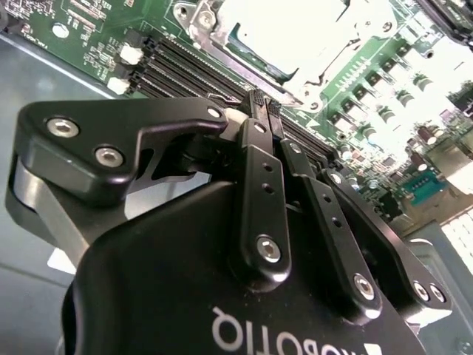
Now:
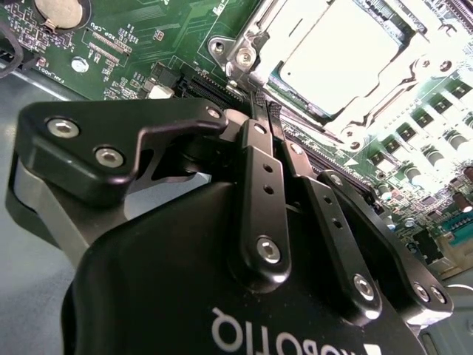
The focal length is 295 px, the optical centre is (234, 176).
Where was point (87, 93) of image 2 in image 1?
[69, 58]
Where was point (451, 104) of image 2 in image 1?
[396, 64]
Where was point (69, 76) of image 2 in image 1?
[51, 42]
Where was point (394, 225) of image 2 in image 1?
[358, 186]
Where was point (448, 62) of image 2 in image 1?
[390, 23]
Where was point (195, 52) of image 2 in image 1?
[162, 18]
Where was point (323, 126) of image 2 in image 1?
[282, 86]
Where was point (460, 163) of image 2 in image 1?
[413, 123]
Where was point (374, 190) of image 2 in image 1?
[336, 151]
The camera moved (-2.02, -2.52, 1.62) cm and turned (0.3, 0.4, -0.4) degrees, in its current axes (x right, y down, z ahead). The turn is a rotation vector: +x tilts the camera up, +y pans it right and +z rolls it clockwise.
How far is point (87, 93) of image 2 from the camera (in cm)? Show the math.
Same point in image 1: (69, 58)
Lens distortion: small
Without the rotation = (69, 58) rotated by (-0.3, -0.4, 0.4) degrees = (67, 58)
Disparity in y = 58 - 93 = -35 px
Pixels from centre = 58 - 176 = -118 px
Depth = (focal length · move down - pixels from centre · move ahead) / disparity = (295 · (-2.52) - (-118) · 1.62) / (-35) = (-743.4 - (-191.16)) / (-35) = -552.24 / (-35) = 15.8 cm
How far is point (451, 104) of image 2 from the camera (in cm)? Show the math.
Same point in image 1: (396, 64)
Lens distortion: small
Without the rotation = (396, 64) rotated by (-0.3, -0.4, 0.4) degrees = (394, 67)
Disparity in x = 394 - 451 = -57 px
Pixels from centre = 394 - 234 = 160 px
Depth = (focal length · move right - pixels from centre · move ahead) / disparity = (295 · (-2.02) - 160 · 1.62) / (-57) = (-595.9 - 259.2) / (-57) = -855.1 / (-57) = 15.0 cm
